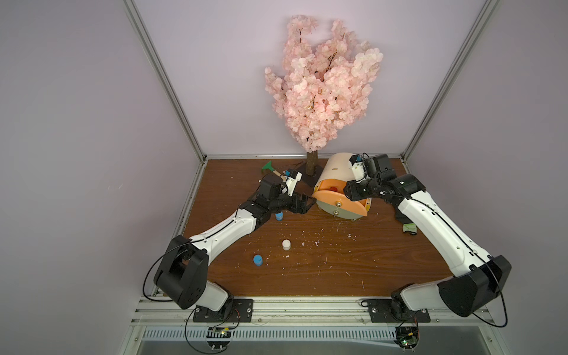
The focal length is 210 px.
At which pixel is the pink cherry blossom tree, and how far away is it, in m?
(321, 89), 0.641 m
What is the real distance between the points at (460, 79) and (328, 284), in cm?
97.4
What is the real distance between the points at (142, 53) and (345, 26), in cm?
75.6
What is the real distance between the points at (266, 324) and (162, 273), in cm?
44.7
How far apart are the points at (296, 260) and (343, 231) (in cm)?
24.2
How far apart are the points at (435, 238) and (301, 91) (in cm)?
49.1
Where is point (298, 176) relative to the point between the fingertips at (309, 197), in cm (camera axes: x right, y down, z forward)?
-4.3, -8.2, -6.6
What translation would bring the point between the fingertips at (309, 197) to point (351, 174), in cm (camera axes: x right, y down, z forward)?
13.2, -8.9, -10.5
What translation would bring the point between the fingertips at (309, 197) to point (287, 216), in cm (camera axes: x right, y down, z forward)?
-8.6, 10.1, 16.5
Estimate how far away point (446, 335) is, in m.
0.70
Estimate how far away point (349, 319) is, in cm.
74.0
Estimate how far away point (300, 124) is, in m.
0.75
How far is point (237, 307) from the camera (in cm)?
75.4
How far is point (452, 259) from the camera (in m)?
0.43
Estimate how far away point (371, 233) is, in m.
0.93
